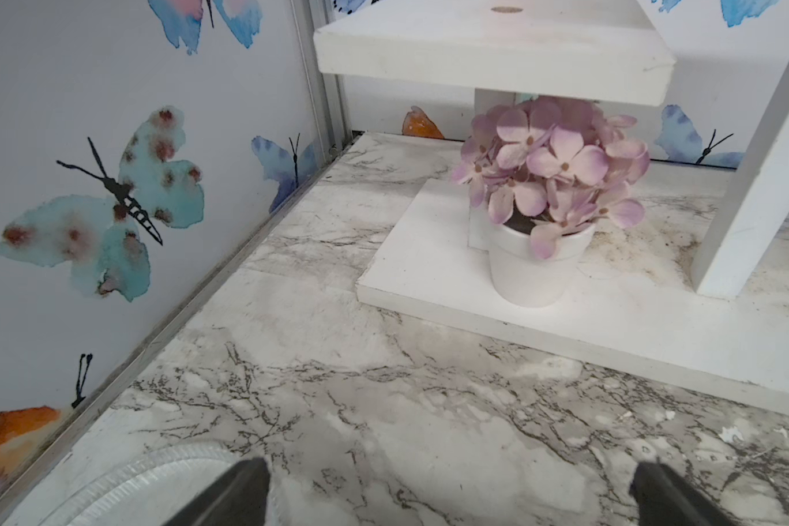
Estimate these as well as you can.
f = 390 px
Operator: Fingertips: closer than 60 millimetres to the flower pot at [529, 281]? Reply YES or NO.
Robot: NO
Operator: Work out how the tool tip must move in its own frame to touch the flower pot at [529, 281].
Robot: right by 49 millimetres, then down by 27 millimetres, then forward by 139 millimetres
